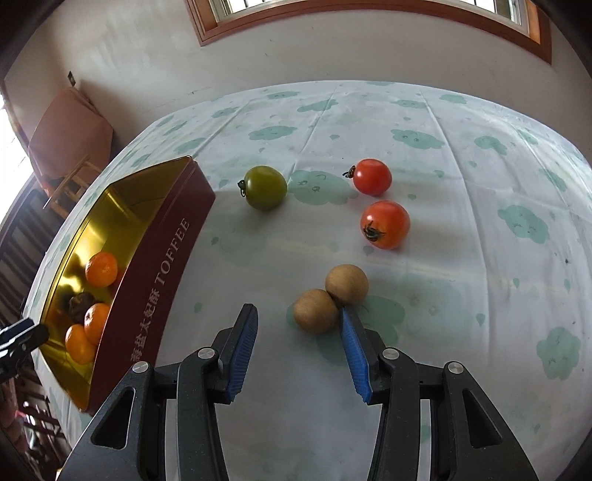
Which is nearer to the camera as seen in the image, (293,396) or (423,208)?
(293,396)

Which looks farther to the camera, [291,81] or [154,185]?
[291,81]

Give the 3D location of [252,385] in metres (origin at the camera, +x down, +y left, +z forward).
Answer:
(0.078, 0.026, 0.113)

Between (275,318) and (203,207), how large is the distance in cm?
12.9

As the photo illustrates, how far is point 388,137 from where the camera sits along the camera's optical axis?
22.6cm

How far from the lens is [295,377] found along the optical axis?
0.369 ft

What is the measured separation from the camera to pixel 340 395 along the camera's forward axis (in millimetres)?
103

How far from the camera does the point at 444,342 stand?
0.104 m

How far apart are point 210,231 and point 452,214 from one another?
20.5 centimetres

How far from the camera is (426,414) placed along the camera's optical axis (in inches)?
3.28

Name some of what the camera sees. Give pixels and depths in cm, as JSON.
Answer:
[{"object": "tin", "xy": [162, 252], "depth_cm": 14.9}]

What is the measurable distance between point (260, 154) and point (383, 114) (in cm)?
18.3

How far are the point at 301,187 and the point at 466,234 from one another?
145mm

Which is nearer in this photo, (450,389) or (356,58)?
(450,389)

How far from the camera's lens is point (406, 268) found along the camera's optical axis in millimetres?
136

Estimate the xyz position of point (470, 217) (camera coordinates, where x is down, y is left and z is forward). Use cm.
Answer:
(-2.8, -14.3, 14.6)

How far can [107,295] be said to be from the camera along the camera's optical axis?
17.7 cm

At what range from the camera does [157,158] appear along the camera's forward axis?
1.115 feet
